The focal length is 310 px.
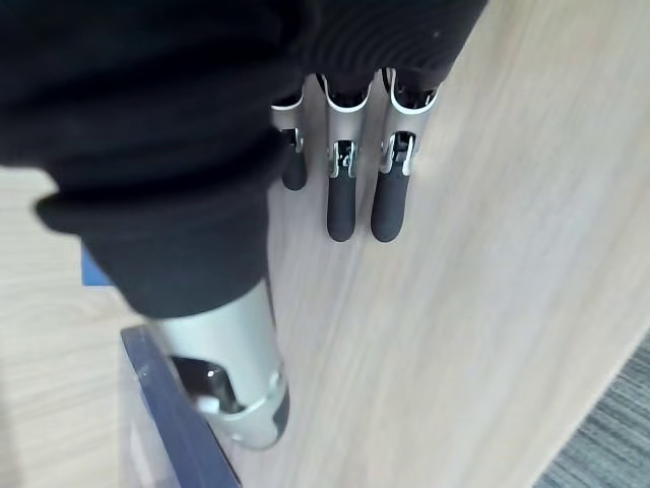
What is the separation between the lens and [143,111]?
0.038m

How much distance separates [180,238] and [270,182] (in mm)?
17

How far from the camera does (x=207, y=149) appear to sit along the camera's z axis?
0.138 feet

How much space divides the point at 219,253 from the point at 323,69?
41 millimetres

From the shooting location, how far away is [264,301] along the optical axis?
0.062 m

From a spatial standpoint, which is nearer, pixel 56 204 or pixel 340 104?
pixel 56 204

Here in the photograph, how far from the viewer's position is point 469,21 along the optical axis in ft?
0.189

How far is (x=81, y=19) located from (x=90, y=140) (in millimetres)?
14

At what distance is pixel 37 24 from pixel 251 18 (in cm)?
2.5

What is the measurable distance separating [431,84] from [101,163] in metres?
0.090

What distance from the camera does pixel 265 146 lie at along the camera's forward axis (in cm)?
5.0

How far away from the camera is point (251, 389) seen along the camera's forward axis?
0.063 m

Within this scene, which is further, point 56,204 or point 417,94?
point 417,94

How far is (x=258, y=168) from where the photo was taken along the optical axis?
48 mm

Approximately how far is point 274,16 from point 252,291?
0.044 m

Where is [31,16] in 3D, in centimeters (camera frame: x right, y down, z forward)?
(-3.2, -2.7, 3.4)

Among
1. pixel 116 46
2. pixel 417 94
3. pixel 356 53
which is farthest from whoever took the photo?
pixel 417 94

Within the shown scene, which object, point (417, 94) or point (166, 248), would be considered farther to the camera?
point (417, 94)

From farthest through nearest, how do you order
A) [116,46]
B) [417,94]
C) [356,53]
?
[417,94]
[356,53]
[116,46]

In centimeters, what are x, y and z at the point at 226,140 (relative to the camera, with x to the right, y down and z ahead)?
(-1.2, -1.6, 4.4)

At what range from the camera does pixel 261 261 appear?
5.8cm

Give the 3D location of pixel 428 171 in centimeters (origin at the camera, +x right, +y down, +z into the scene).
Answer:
(4.5, -3.3, 12.3)

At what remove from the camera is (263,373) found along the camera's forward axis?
0.065 metres
